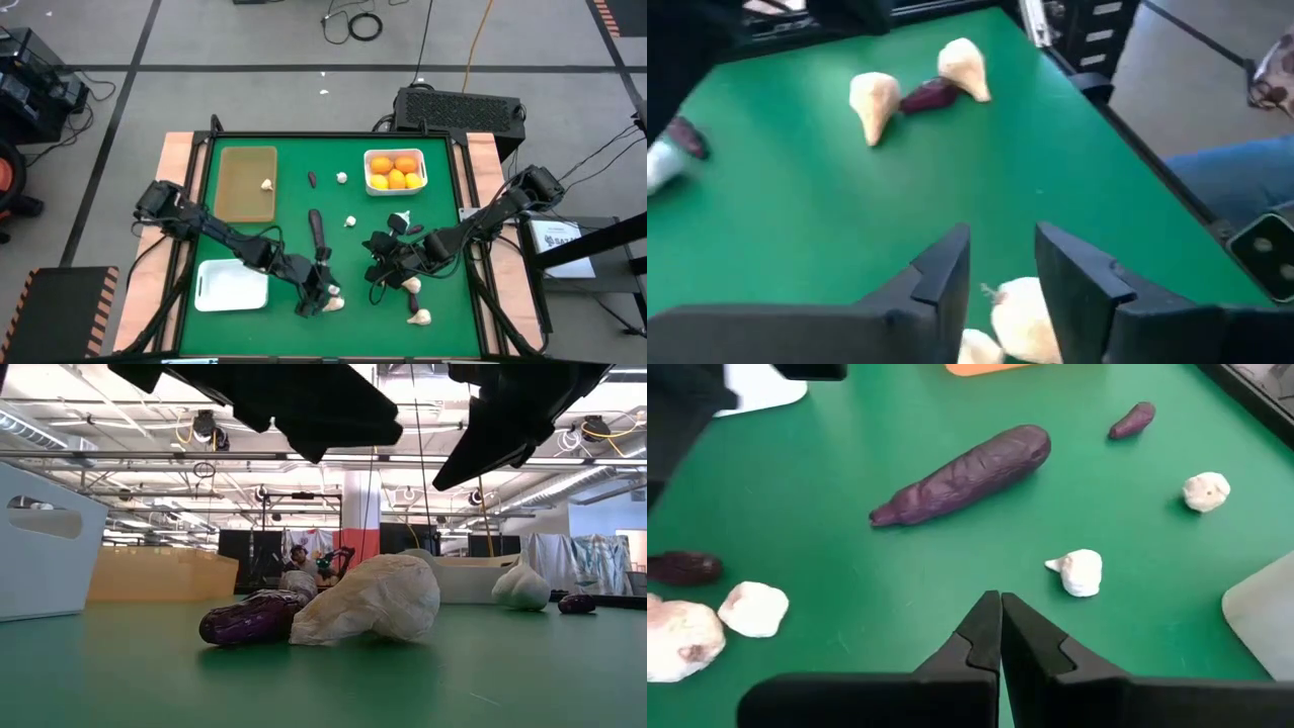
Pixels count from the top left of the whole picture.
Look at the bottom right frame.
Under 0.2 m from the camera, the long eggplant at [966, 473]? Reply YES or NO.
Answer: NO
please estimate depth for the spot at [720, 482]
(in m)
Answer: Approx. 0.261 m
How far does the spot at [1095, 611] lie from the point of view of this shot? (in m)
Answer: Approx. 0.239 m
